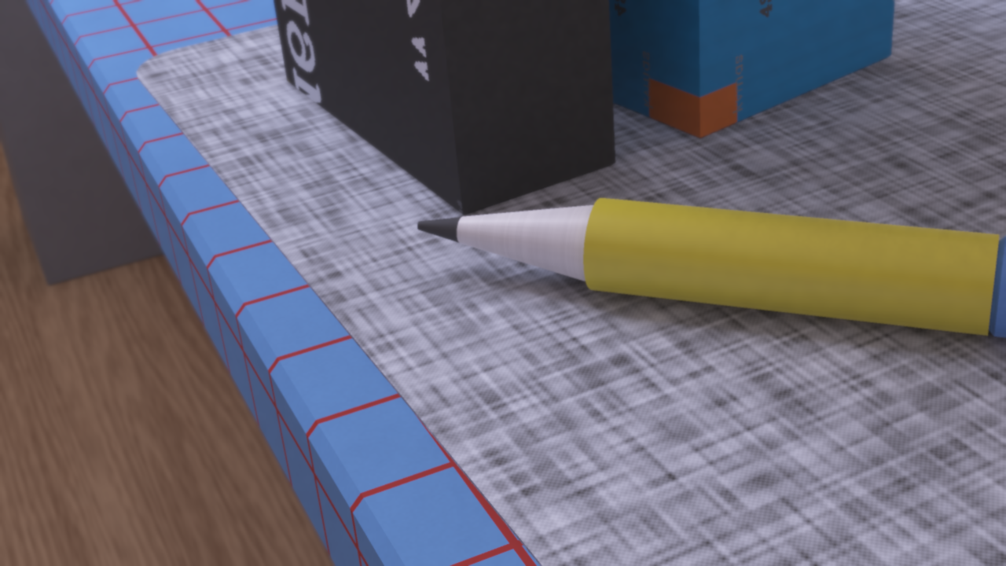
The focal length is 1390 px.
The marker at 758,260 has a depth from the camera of 233 millimeters.
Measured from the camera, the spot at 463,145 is 275 millimeters away.
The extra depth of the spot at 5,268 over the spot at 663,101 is 1627 millimeters.
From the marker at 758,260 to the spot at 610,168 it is 69 millimeters.
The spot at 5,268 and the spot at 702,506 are 1881 millimeters apart.
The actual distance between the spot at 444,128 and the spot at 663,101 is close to 59 millimeters.
